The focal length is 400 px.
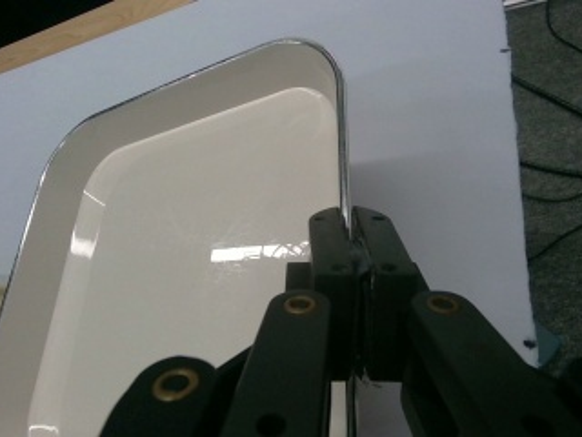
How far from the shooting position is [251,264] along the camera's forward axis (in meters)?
0.169

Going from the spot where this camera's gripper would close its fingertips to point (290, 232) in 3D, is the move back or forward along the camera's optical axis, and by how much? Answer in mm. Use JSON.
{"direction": "forward", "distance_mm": 54}

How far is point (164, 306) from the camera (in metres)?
0.183

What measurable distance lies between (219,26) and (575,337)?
0.777 metres

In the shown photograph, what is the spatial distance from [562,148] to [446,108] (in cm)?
85.5

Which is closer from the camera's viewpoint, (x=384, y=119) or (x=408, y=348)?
(x=408, y=348)

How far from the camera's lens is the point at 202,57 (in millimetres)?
284

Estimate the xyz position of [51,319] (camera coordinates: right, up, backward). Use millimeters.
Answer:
(-124, -53, -212)

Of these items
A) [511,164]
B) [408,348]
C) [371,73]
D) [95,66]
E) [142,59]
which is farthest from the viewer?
[95,66]

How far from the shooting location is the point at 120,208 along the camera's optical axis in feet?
0.731

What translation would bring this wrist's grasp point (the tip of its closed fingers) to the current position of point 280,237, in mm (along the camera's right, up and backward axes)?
(-19, -2, -56)

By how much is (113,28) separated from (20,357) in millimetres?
325

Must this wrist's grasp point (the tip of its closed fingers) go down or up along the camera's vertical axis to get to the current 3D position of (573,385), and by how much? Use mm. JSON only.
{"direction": "down", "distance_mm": 17}

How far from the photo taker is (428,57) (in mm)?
194

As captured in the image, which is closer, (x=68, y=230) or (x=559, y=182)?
(x=68, y=230)

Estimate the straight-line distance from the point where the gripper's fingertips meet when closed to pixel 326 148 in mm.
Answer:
70

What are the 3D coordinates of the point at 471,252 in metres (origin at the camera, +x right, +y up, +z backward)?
(0.069, -0.013, -0.148)

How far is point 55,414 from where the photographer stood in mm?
194

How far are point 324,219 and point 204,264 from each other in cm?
9.2

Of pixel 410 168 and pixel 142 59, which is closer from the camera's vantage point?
pixel 410 168

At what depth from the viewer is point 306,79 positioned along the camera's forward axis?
0.182m

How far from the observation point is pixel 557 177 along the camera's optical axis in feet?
2.692

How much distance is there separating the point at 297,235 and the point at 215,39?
0.192 metres

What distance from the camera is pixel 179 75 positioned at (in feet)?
0.941

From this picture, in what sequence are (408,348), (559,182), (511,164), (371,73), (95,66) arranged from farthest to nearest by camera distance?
(559,182) → (95,66) → (371,73) → (511,164) → (408,348)

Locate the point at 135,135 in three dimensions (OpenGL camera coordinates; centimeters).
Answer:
(-8.8, 4.7, -23.0)

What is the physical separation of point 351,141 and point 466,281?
86mm
